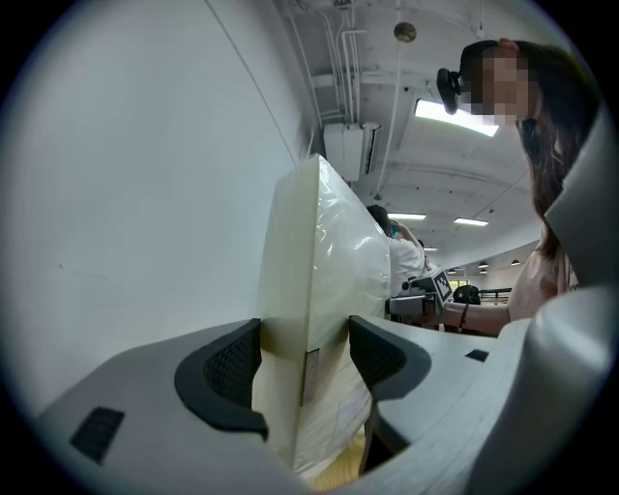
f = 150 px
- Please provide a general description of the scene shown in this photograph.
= A gripper with dark textured pads holds a pale, upright item with a glossy, plastic-like surface beside a plain light-coloured wall. A person with long dark hair, whose face is pixelated, is at the right, and someone in a white top is visible farther back. The room has a white ceiling with exposed pipes and bright light panels.
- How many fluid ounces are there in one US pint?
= 16 fluid ounces.
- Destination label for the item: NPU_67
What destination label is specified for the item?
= The specified destination label is NPU_67.
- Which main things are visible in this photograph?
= Gripper, pale wrapped item, wall, people, ceiling lights, pipes.
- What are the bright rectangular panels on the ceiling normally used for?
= Lighting the room.
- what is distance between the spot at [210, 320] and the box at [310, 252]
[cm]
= 64.6
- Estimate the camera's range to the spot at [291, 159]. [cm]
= 114.0
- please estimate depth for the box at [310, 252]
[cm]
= 9.3
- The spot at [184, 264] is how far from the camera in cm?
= 39.8
